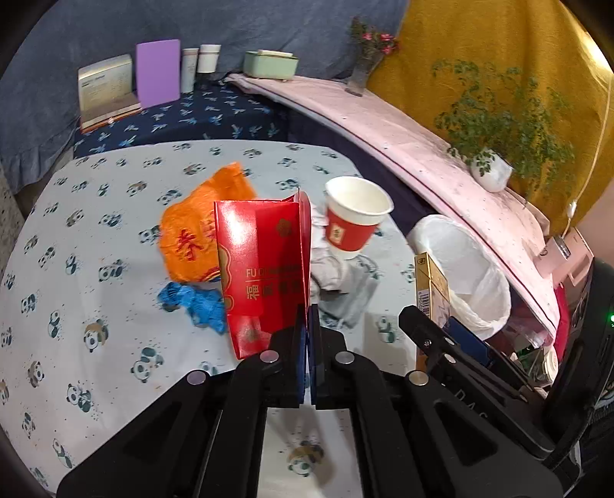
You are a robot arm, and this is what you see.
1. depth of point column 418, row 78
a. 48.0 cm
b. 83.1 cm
b. 83.1 cm
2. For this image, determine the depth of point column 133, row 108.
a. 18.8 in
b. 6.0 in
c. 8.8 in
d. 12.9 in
a. 18.8 in
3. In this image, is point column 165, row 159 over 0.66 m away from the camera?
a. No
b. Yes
a. No
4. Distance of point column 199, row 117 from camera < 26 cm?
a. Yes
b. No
b. No
